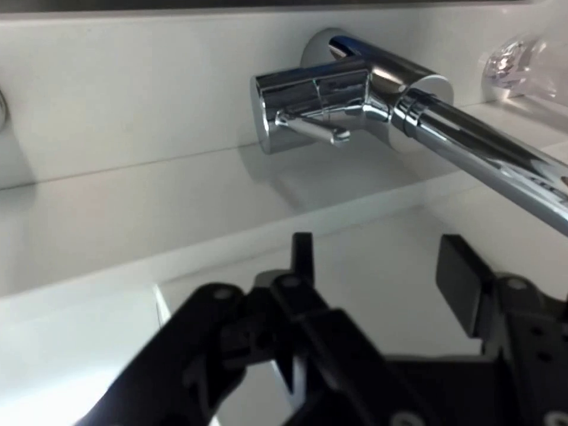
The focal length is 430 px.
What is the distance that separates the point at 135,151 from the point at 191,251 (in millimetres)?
99

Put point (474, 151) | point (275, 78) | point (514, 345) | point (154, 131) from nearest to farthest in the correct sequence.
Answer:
point (514, 345)
point (474, 151)
point (275, 78)
point (154, 131)

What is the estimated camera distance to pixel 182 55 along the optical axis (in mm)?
286

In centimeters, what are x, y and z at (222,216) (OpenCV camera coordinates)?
(-3.8, 0.2, 27.2)

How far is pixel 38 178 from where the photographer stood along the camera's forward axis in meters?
0.28

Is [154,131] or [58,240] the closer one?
[58,240]

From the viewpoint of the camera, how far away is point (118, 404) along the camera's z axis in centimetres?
8.1

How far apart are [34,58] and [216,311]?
0.707 feet

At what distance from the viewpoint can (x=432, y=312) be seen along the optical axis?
249 millimetres

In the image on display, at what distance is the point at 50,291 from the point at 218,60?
179 millimetres

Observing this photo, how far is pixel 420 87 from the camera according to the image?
26.2cm

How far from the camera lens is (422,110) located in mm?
257

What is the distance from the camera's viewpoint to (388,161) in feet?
1.13

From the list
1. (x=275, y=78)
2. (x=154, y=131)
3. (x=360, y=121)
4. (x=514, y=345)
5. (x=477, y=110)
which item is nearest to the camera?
(x=514, y=345)

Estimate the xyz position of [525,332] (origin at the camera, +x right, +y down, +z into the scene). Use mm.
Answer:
(53, 26, 94)

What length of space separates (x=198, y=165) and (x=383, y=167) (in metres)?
0.14

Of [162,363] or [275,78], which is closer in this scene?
[162,363]

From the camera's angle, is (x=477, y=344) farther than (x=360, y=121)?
No

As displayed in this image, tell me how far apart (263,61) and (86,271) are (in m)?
0.19

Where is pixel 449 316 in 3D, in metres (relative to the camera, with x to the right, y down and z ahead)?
(0.096, 0.060, 0.247)

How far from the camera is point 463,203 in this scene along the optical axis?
34.3 centimetres

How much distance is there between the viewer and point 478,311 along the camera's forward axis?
13.2 centimetres

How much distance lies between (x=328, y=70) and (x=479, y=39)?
235 millimetres
